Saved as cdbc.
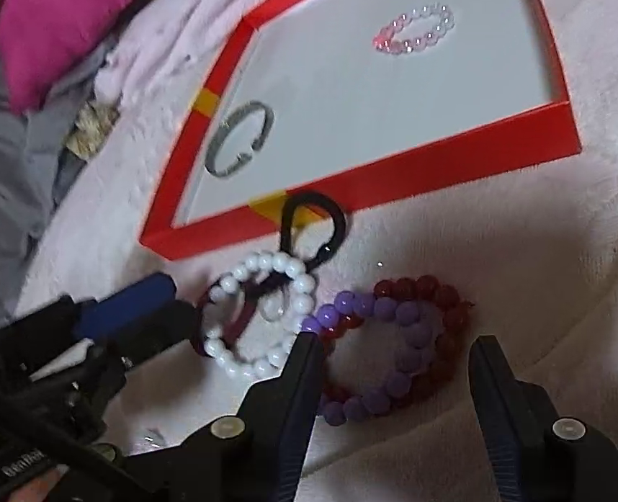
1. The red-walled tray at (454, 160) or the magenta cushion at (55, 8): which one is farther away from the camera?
magenta cushion
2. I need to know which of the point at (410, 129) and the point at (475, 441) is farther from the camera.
point at (410, 129)
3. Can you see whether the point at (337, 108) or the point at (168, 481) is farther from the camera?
point at (337, 108)
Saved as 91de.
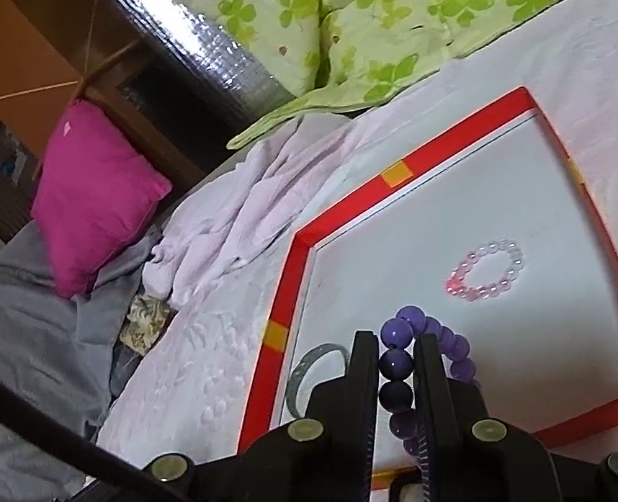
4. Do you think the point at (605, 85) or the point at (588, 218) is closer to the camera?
point at (588, 218)
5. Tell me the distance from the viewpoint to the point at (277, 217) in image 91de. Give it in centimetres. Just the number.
62.8
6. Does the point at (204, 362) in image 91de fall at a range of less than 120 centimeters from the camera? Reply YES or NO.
YES
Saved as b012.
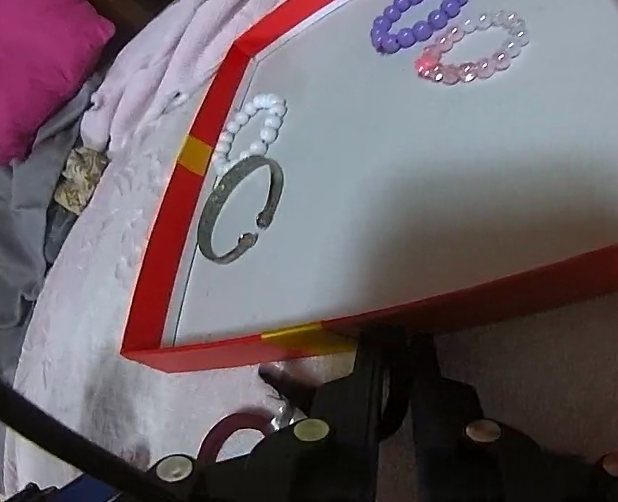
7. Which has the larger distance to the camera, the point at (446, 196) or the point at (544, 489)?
point at (446, 196)
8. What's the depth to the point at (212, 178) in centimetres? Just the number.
27.9
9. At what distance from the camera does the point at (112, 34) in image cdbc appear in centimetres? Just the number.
77.2
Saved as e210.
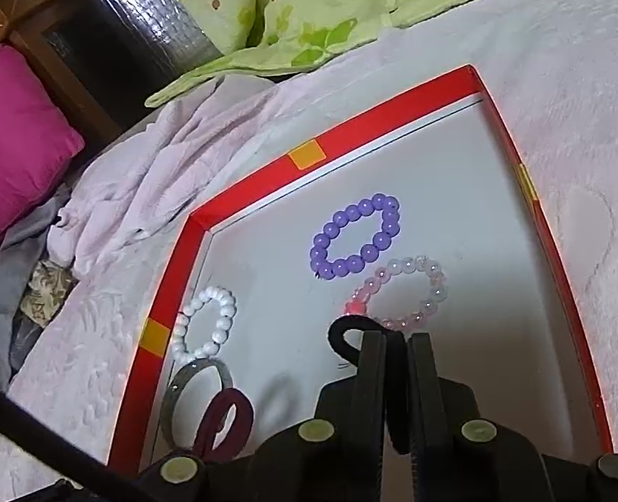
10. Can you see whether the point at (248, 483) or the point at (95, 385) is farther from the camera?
point at (95, 385)
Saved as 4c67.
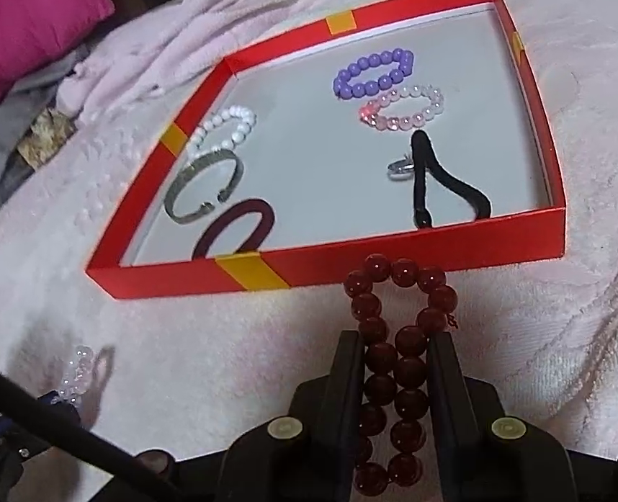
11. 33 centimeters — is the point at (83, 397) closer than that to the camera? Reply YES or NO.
YES
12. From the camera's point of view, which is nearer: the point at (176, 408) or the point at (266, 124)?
point at (176, 408)
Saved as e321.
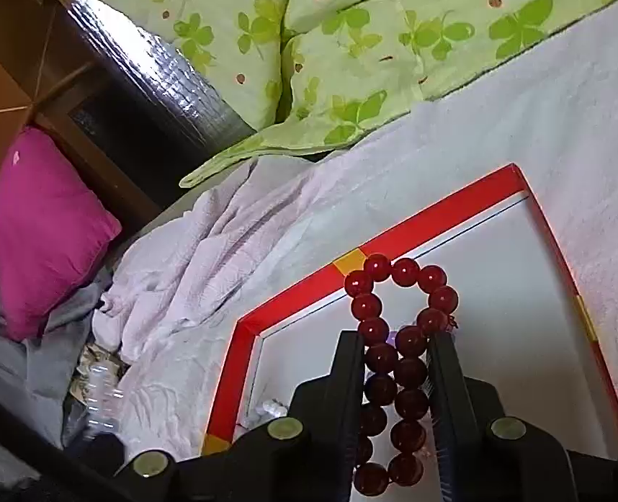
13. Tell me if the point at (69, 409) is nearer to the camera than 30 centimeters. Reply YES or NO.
NO
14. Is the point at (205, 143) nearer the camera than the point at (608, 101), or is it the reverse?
point at (608, 101)
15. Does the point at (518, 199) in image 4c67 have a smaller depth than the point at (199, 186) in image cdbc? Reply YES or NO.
YES
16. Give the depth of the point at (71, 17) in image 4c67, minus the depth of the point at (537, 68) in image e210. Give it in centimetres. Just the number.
42.7
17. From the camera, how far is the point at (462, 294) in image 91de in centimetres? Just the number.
25.7
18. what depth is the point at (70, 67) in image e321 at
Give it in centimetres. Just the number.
89.8
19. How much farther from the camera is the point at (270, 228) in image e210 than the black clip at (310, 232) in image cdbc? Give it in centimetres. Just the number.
10.4
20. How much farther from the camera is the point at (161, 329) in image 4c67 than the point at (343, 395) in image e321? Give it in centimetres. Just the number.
14.5
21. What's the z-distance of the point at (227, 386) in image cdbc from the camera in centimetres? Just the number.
21.5
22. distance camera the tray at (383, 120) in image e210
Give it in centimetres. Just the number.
29.5
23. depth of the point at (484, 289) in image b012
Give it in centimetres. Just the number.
9.6
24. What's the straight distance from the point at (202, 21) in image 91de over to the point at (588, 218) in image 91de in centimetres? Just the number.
100.8
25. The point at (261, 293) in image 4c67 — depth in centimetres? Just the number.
21.7
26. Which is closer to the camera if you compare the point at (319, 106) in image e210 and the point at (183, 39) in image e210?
point at (319, 106) in image e210
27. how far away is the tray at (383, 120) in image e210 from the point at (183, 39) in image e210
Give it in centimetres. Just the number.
81.1
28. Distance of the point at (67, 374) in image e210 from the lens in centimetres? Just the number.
43.5
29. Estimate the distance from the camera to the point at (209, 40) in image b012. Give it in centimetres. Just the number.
49.6
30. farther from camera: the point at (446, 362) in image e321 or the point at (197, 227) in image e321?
point at (197, 227) in image e321
